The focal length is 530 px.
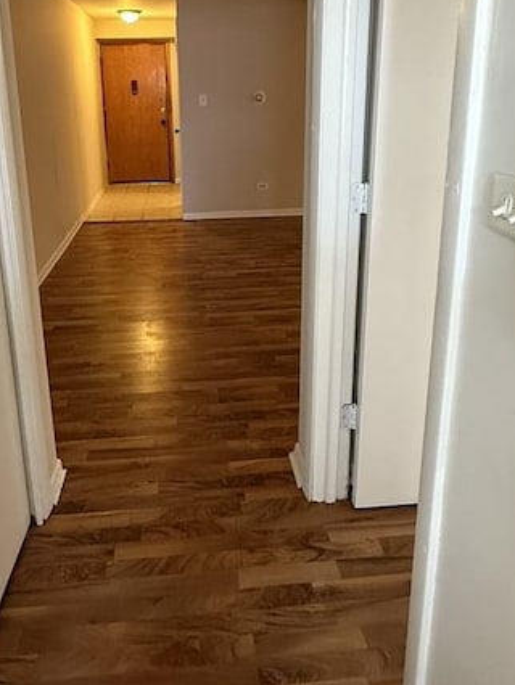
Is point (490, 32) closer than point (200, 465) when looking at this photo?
Yes

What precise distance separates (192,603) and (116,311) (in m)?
2.18

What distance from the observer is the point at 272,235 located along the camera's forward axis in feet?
16.6

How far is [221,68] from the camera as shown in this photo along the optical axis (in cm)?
499

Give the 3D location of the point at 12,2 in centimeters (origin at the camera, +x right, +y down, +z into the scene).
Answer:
(-162, -224, 301)

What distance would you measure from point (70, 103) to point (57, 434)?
13.2 ft

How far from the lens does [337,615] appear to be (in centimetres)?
172

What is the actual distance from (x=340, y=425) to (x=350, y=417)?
47 millimetres

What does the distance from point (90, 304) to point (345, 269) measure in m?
2.38

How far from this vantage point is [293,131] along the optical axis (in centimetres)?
539

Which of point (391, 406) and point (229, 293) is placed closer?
point (391, 406)

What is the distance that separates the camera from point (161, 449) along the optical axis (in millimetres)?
2310

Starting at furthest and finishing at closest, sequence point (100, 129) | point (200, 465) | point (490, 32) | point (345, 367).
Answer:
point (100, 129), point (200, 465), point (345, 367), point (490, 32)

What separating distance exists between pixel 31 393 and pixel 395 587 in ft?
4.12

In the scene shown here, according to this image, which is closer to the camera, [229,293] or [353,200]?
[353,200]

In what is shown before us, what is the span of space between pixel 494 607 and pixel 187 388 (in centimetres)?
194

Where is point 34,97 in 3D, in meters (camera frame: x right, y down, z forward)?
(-1.73, -1.91, 3.71)

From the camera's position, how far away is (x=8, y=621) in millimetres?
1650

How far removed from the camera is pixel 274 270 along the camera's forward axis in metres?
4.19

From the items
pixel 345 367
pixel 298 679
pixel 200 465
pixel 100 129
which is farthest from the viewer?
pixel 100 129

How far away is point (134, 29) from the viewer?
6828 millimetres

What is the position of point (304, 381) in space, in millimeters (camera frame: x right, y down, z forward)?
(162, 112, 2022)

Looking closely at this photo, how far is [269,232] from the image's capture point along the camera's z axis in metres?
5.18
